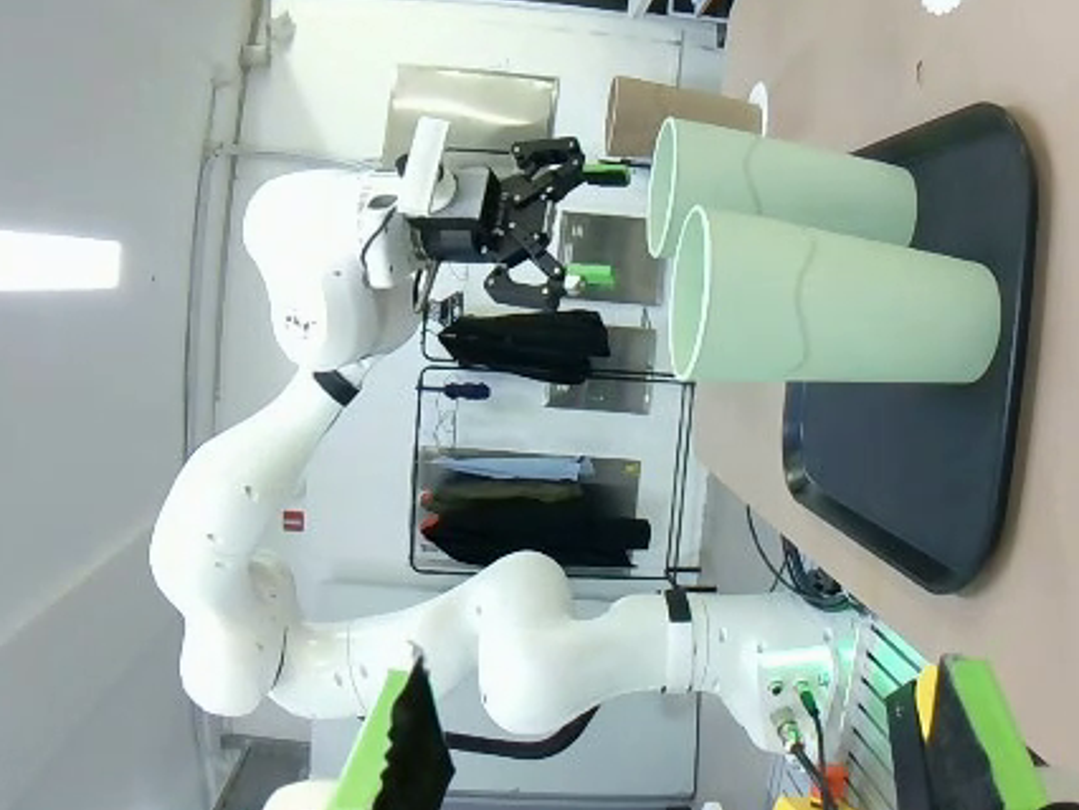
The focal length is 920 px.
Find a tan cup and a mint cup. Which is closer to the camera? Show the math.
Tan cup: at (637, 110), depth: about 89.0 cm
Mint cup: at (771, 299), depth: about 41.4 cm
Compare the depths: 41.4 < 89.0
Closer to the camera: mint cup
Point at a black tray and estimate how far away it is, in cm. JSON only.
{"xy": [900, 464], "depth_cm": 55.9}
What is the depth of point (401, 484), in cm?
421.3
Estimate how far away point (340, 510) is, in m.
4.176
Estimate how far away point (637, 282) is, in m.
4.307
